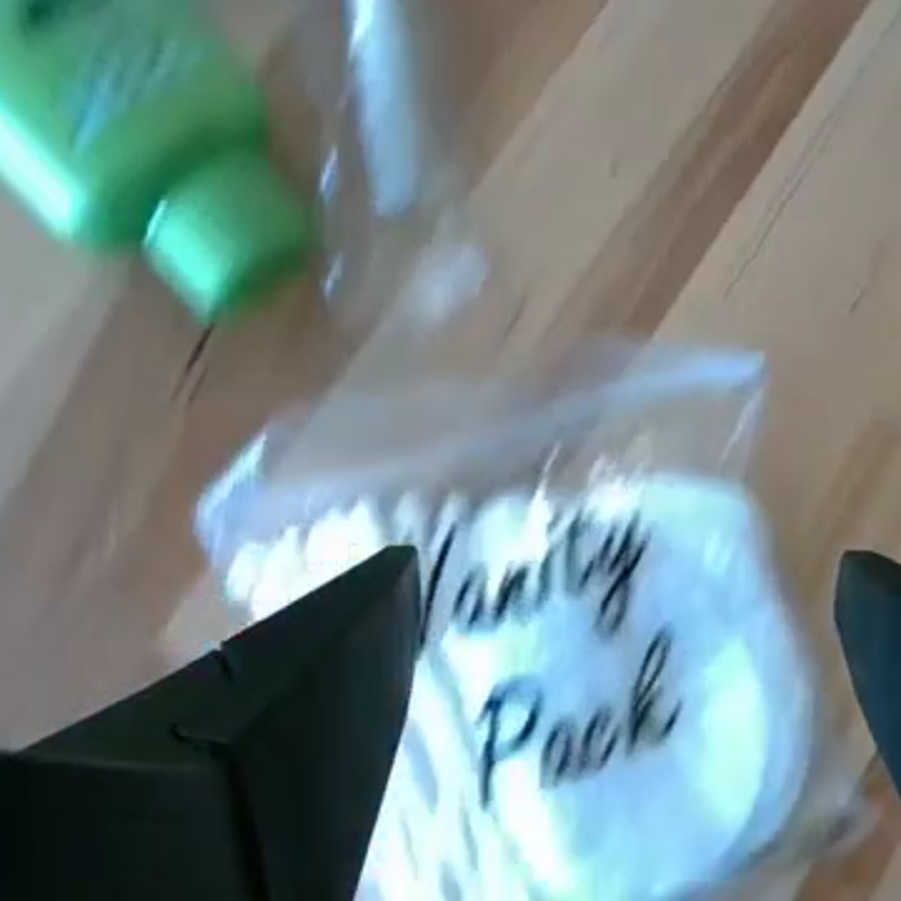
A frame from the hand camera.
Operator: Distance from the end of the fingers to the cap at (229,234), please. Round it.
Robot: 8 cm.
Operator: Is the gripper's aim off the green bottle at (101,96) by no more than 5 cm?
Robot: No.
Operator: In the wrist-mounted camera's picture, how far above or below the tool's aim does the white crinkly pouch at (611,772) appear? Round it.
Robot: 3 cm down.
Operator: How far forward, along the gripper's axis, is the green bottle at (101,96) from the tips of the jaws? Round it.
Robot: 3 cm.
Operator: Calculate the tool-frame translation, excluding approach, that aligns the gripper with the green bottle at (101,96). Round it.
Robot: 7 cm left, 6 cm up.
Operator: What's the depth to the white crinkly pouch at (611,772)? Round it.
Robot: 13 cm.
